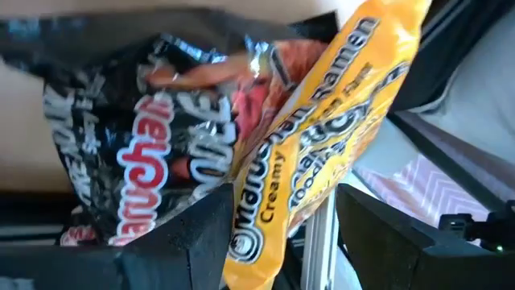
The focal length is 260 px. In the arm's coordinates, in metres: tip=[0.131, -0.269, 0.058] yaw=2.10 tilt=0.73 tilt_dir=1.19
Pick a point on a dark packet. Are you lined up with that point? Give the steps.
Dark packet: pixel (145, 153)
Going straight down, the gripper lands at: (283, 193)
Offset right in the image: about -0.043 m
Offset up in the image: about 0.022 m
Image right, in the arm's axes = (cos(yaw), sin(yaw)) = (cos(2.10), sin(2.10)) = (-0.505, 0.863)
Image up, in the arm's axes = (-sin(yaw), cos(yaw)) = (-0.863, -0.505)
Move = offset right * image right + offset up * image up = -0.043 * (-0.505, 0.863) + 0.022 * (-0.863, -0.505) = (0.003, -0.048) m
Goal = tip + move = (0.131, -0.269) + (0.003, -0.048) = (0.134, -0.317) m
Length of the move = sqrt(0.003^2 + (-0.048)^2) = 0.048 m
Lined up (within 0.02 m)? 0.048 >= 0.02, so no
